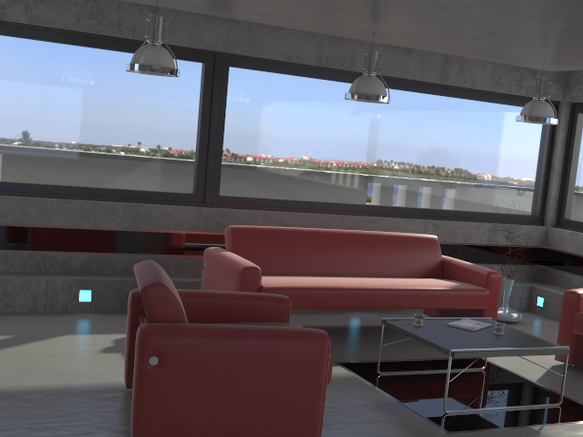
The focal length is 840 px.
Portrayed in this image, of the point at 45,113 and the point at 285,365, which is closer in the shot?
the point at 285,365

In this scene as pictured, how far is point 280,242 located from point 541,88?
279 cm

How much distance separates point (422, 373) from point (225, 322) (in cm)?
184

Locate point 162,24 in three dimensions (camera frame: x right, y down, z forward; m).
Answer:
(-0.94, -1.41, 6.30)

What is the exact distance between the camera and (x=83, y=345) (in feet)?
21.3

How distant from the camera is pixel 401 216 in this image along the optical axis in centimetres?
923

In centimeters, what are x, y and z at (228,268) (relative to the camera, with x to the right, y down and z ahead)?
(-51, 41, 700)

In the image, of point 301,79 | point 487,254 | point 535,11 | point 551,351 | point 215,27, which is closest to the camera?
point 535,11

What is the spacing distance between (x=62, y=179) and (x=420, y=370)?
12.2 feet

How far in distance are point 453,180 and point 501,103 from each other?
106cm

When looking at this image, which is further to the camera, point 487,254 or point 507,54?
point 487,254

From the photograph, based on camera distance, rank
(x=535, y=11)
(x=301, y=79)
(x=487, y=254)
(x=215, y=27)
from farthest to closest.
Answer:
1. (x=487, y=254)
2. (x=301, y=79)
3. (x=215, y=27)
4. (x=535, y=11)

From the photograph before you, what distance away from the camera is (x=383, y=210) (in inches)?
361

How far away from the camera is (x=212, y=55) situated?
8219mm

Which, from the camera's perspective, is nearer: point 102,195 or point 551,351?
point 551,351

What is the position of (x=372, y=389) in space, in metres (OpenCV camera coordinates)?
(0.58, 1.22, 5.94)

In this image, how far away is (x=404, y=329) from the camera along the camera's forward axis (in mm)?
6052

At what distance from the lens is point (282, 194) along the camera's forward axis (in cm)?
874

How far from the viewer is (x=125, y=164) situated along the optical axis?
8.08m

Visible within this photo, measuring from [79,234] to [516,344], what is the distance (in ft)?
13.5

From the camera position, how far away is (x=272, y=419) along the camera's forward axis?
15.0 feet

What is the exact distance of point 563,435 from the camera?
524 cm

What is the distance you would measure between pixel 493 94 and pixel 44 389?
6174 mm
